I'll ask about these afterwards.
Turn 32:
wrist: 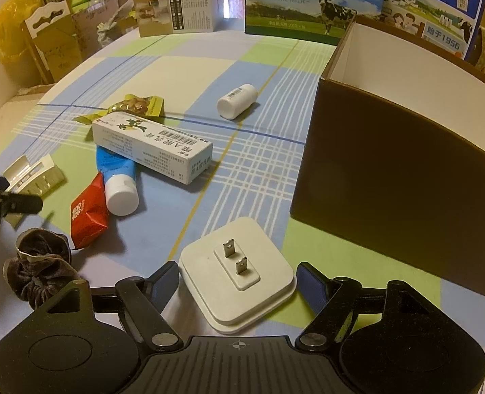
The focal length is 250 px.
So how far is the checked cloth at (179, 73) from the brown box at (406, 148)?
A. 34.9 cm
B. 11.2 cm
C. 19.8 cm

A

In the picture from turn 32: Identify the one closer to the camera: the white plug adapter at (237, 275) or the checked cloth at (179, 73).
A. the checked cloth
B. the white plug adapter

B

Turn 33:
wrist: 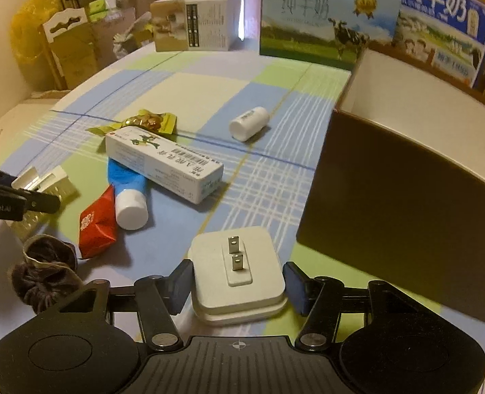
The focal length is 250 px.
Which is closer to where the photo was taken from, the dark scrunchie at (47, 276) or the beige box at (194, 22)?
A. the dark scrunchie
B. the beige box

A

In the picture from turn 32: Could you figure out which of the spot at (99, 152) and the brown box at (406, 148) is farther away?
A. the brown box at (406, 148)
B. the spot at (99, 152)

B

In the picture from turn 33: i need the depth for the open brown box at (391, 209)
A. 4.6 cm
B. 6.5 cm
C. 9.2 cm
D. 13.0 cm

D

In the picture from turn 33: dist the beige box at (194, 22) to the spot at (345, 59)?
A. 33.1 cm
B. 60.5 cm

A

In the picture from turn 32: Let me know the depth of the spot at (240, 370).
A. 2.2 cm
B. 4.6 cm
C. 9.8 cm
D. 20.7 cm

B

